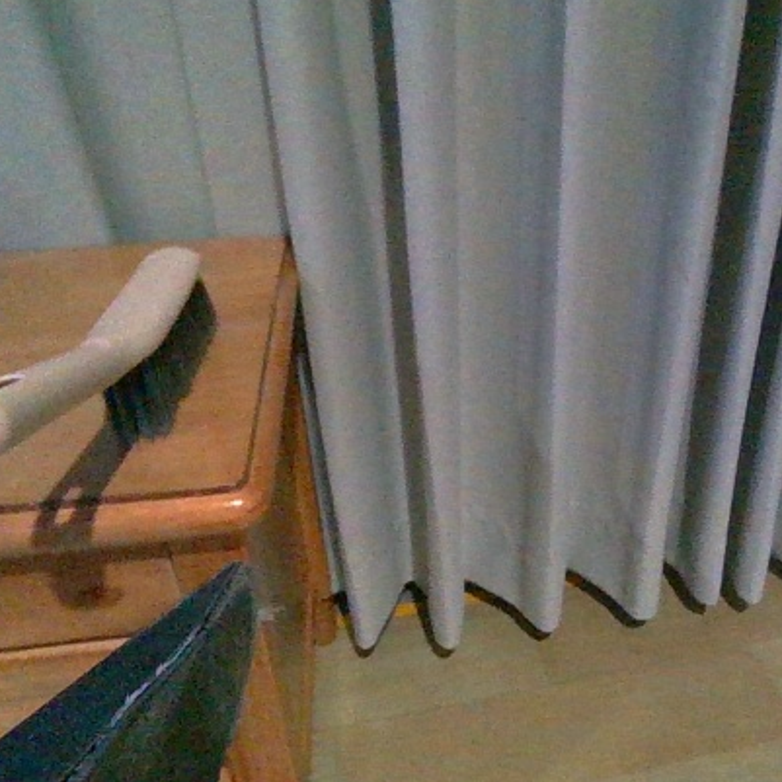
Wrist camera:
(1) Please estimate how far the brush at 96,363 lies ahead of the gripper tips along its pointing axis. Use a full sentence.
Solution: Along the tool axis, the brush at 96,363 sits beyond the tool tip by 10.5 in.
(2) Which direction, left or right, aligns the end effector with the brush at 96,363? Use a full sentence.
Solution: To line up with the brush at 96,363, the gripper must shift left.
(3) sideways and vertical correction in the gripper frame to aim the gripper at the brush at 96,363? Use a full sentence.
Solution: The gripper should go 8.3 in to the left and 3.8 in down.
